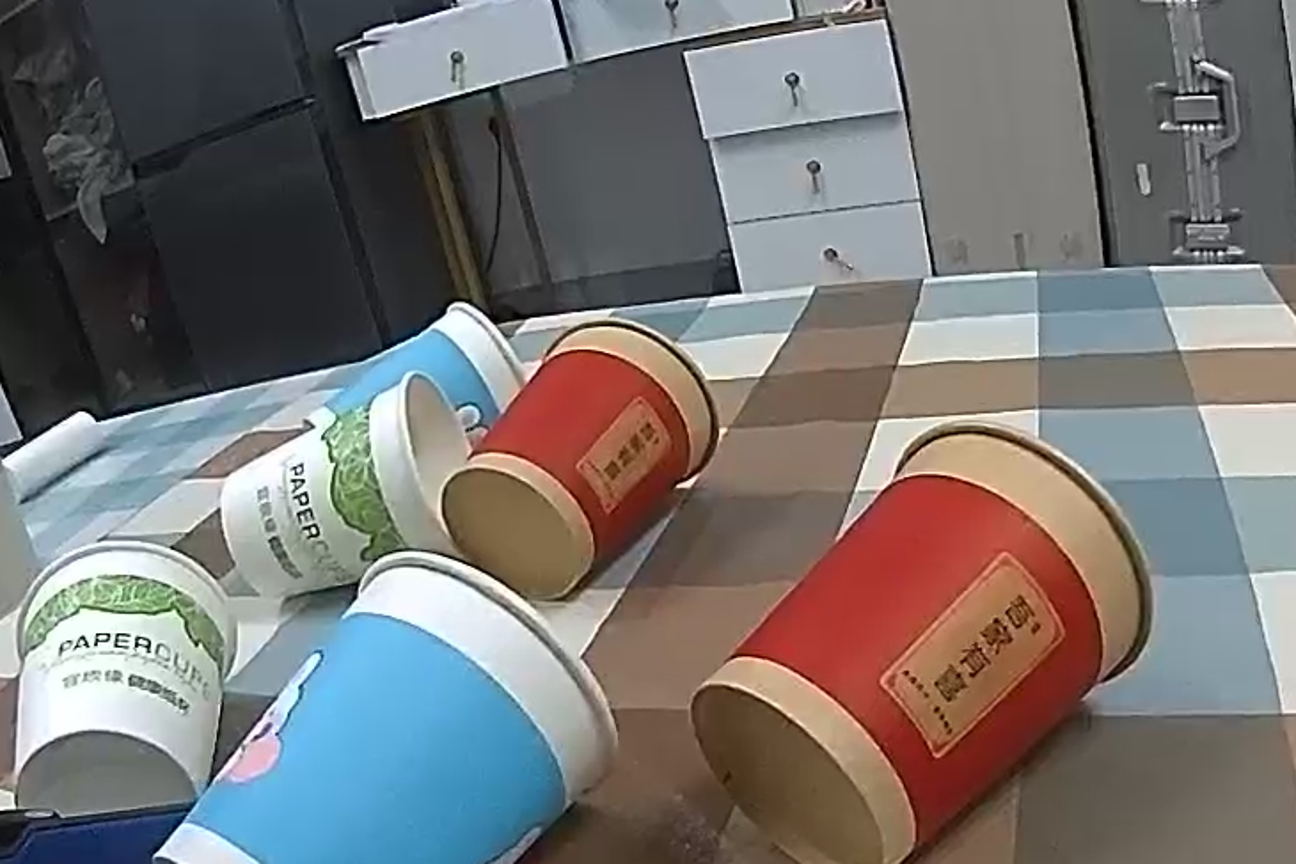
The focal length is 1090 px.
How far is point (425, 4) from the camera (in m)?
1.99
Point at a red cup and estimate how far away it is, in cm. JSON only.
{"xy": [991, 582], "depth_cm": 20.8}
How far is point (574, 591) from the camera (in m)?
0.37
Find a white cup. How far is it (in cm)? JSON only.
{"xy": [123, 623], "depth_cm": 29.5}
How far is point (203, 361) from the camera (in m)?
2.32
